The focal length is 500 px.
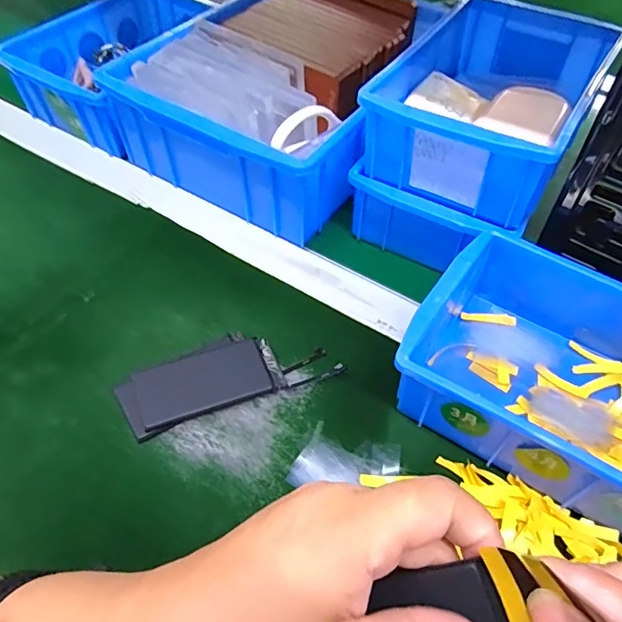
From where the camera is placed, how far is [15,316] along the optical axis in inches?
14.05

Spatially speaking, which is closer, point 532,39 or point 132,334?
point 132,334

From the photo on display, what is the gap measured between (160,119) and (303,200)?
0.415 feet

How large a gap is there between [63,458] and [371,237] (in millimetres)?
270

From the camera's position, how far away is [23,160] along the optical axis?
484 millimetres

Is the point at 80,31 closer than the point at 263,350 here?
No

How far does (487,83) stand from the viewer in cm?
46.4

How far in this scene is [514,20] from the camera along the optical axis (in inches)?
16.89

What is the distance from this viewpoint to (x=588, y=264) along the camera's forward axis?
13.11 inches

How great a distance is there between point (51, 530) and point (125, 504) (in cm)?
4.0

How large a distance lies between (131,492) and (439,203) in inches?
10.91

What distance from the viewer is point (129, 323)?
1.173 ft

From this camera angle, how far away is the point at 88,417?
311 mm

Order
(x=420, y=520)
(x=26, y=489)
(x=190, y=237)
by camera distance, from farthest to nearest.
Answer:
(x=190, y=237) > (x=26, y=489) > (x=420, y=520)

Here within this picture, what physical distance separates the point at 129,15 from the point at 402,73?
0.35 metres

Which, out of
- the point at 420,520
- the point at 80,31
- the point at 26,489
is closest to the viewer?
the point at 420,520

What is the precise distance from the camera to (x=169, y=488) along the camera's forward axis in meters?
0.29

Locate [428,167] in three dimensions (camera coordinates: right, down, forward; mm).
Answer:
(80, -95, 348)

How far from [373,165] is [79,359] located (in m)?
0.24

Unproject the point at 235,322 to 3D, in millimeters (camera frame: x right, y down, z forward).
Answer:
(-54, 10, 362)

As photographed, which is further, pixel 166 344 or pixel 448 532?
pixel 166 344

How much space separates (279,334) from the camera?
36.0 cm

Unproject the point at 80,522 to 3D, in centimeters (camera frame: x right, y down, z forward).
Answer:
(-12.9, 11.9, 27.5)
